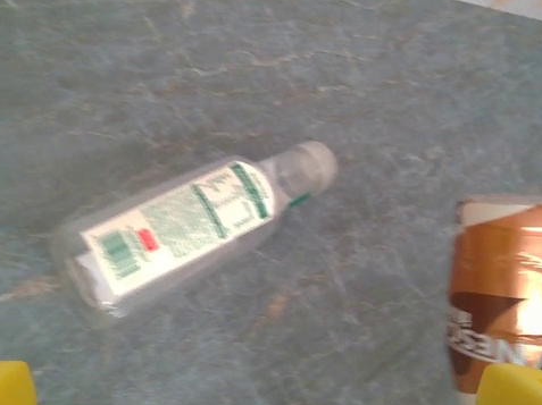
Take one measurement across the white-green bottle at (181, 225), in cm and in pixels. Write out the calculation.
Physical span ≈ 20.3 cm
Endpoints: (72, 280), (331, 151)
Span in the image = √((331 - 72)² + (280 - 151)²) = 289 px
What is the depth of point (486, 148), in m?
0.495
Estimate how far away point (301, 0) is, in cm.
44.3
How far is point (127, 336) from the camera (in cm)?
28.4
